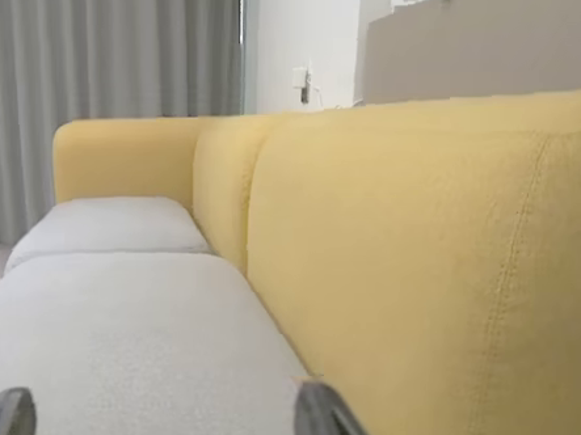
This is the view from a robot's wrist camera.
How far does the surface at 379,332 sit from the surface at 231,423, in centimeters?
18.7 cm.
How far does the surface at 49,220 sit from the surface at 224,419, in centimeters?
163.2 cm.
How far does the surface at 164,39 sit from the surface at 272,340, in centimeters?
287.8 cm.
